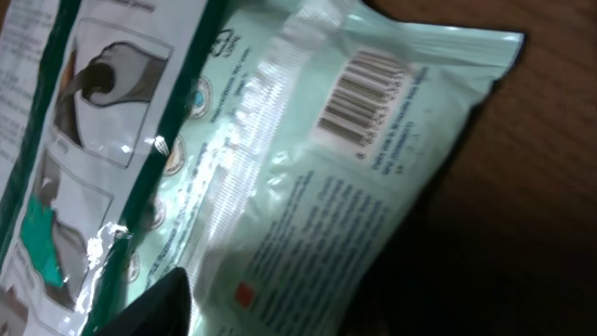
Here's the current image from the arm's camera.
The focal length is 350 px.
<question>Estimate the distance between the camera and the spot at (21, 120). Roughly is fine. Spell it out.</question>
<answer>five inches</answer>
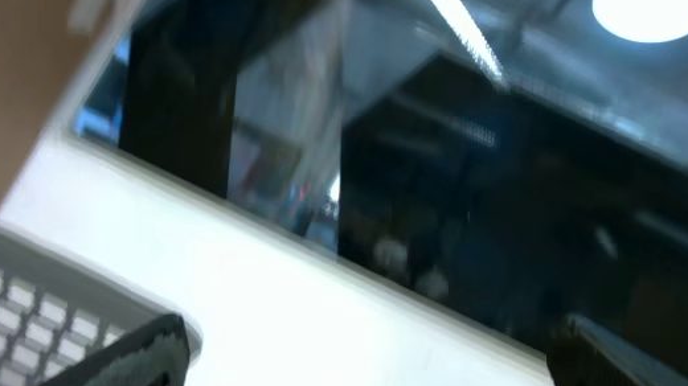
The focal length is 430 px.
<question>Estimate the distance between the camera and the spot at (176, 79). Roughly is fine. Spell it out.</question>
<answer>eighty-three inches</answer>
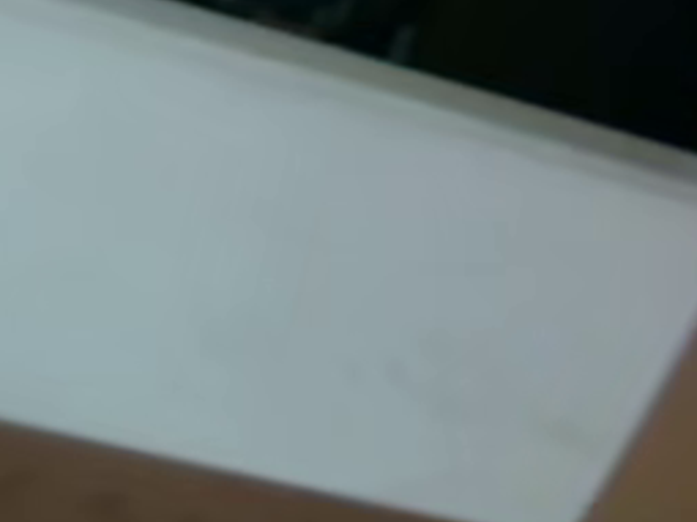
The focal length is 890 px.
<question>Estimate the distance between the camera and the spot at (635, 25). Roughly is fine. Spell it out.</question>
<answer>thirty-one inches</answer>
